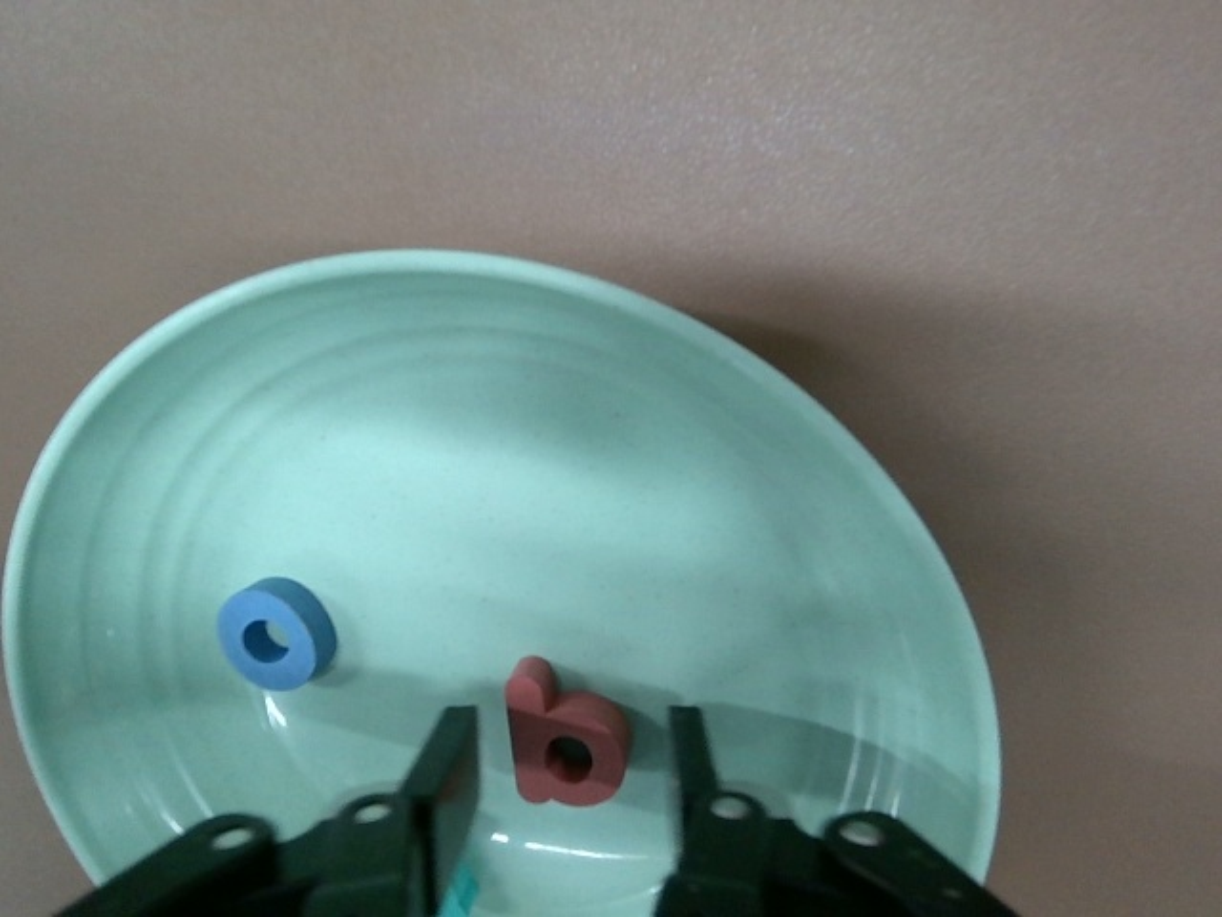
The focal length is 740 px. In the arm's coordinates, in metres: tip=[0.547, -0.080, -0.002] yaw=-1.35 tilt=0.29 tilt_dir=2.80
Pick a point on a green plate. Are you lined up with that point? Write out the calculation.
Green plate: at (506, 459)
Where the gripper would land: (570, 746)
Offset right in the picture ≈ -0.010 m
Offset up in the picture ≈ 0.066 m
Picture right, in the arm's axes = (cos(yaw), sin(yaw)) = (cos(-1.35), sin(-1.35)) = (0.219, -0.976)
Picture up, in the arm's axes = (-sin(yaw), cos(yaw)) = (0.976, 0.219)
Move = offset right × picture right + offset up × picture up = -0.010 × (0.219, -0.976) + 0.066 × (0.976, 0.219) = (0.062, 0.024) m
New position = tip + move = (0.547, -0.080) + (0.062, 0.024) = (0.609, -0.056) m
Distance to move = √(0.062² + 0.024²) = 0.066 m
Lined up (within 0.02 m)? 0.066 ≥ 0.02, so no
